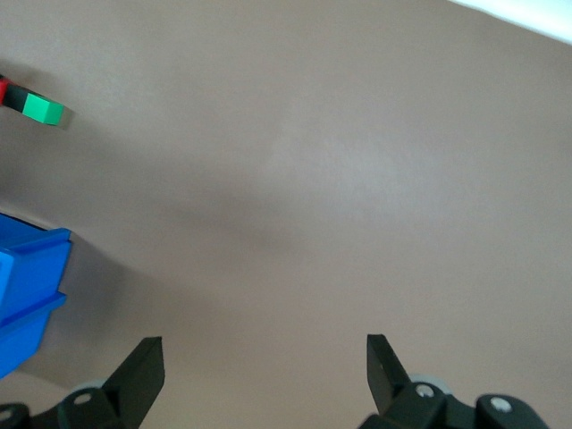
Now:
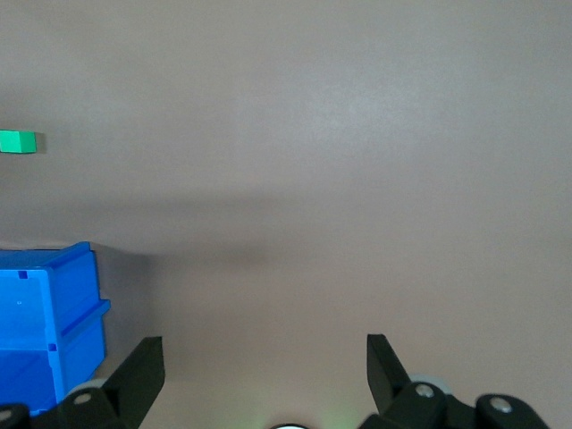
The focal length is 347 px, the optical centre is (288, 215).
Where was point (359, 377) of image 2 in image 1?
out of view
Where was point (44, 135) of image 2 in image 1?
[72, 112]
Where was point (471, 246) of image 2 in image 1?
[442, 380]
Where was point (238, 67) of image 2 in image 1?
[286, 126]
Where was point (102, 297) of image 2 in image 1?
[60, 290]
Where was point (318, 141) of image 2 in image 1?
[335, 225]
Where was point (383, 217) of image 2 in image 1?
[369, 321]
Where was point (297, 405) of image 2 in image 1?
out of view
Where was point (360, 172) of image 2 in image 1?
[363, 270]
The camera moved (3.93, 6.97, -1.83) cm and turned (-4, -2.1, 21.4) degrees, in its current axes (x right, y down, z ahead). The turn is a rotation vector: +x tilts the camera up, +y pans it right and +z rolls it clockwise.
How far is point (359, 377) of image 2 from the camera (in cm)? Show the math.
In image 1: out of view, so can't triangulate
Depth by eye ~ 67.2 cm
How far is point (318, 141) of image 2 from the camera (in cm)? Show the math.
In image 1: (335, 225)
Lens distortion: small
Without the rotation = (335, 225) rotated by (4, 2.1, -21.4) degrees = (344, 181)
Disparity in y = 181 - 141 = 40 px
Pixels from centre = 181 - 215 = -34 px
Depth = (focal length * move down - pixels from centre * move ahead) / disparity = (347 * 6.97 - (-34) * (-1.83)) / 40 = (2418.59 - 62.22) / 40 = 2356.37 / 40 = 58.9 cm
